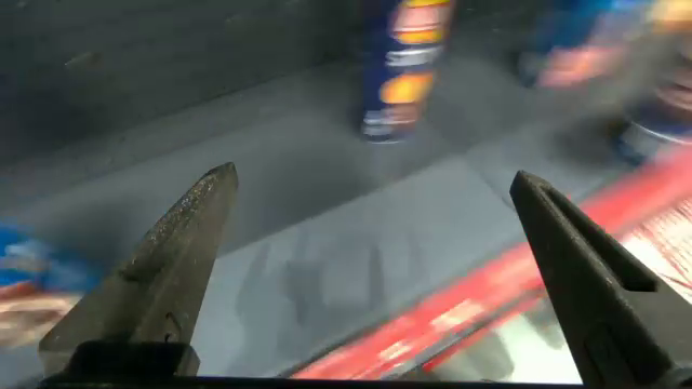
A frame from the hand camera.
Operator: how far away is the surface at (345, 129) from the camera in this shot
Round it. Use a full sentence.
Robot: Looking through the camera, the surface at (345, 129) is about 42 centimetres away.
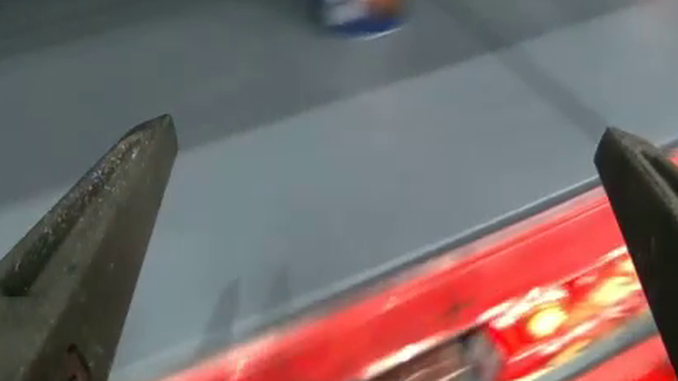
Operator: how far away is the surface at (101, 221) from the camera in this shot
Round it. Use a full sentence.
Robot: Looking through the camera, the surface at (101, 221) is about 9 centimetres away.
